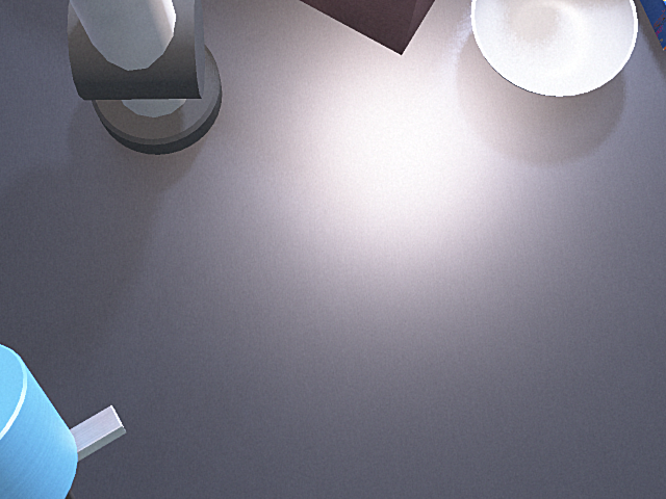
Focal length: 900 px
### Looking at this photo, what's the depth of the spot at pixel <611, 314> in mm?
813

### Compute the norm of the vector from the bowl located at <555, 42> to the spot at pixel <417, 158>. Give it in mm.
178

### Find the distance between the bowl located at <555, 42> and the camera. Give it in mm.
866

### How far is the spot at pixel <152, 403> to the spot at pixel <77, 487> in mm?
93

